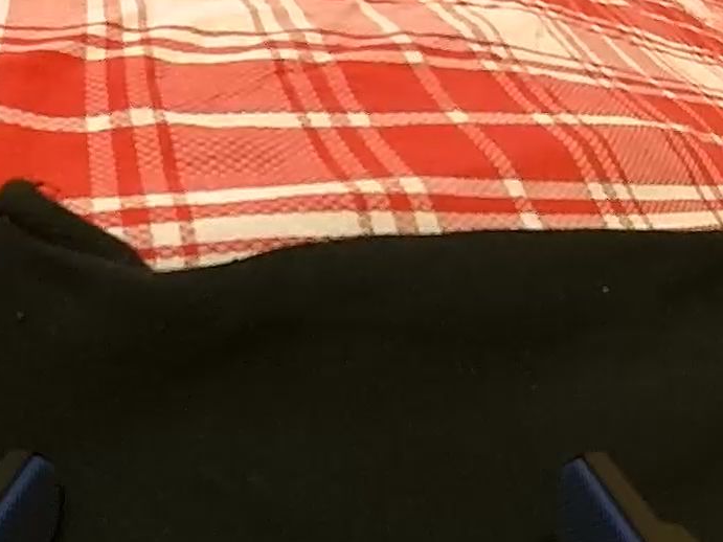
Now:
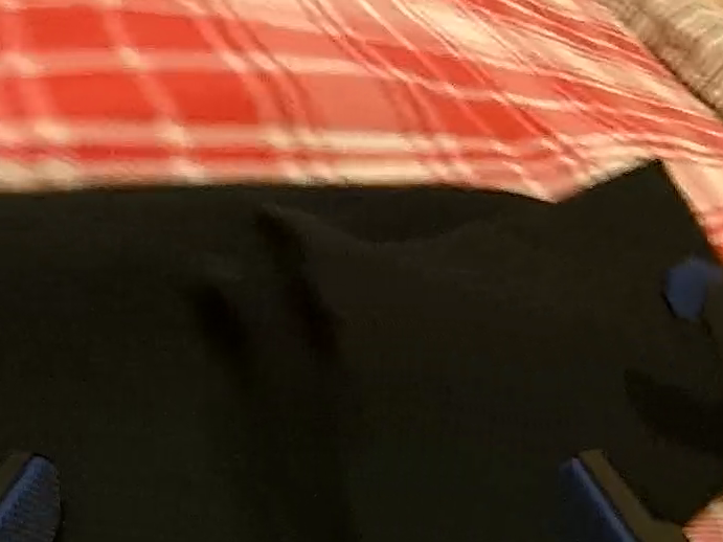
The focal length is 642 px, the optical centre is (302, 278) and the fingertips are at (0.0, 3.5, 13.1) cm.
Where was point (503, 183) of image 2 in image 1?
out of view
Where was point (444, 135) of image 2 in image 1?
[722, 184]
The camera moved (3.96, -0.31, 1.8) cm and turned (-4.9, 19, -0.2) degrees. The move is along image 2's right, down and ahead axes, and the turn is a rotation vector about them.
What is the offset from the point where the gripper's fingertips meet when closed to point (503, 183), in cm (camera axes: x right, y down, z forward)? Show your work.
Match in image 1: out of view, so can't triangulate
Estimated depth ≈ 27.0 cm
Right of the camera ≈ 8.9 cm
Down from the camera ≈ -4.2 cm
From the fingertips = (right, down, depth) - fingertips = (8.9, -4.2, 27.0) - (0.0, 3.5, 13.1) = (8.9, -7.7, 13.9) cm
Is that point where the fingertips would close? no
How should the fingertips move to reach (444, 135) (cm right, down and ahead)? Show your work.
Match in image 1: (722, 184)
Lens distortion: too large to triangulate
Estimated depth ≈ 27.1 cm
Right of the camera ≈ 6.2 cm
Down from the camera ≈ -6.2 cm
From the fingertips = (right, down, depth) - fingertips = (6.2, -6.2, 27.1) - (0.0, 3.5, 13.1) = (6.2, -9.7, 14.0) cm
Is that point where the fingertips would close? no
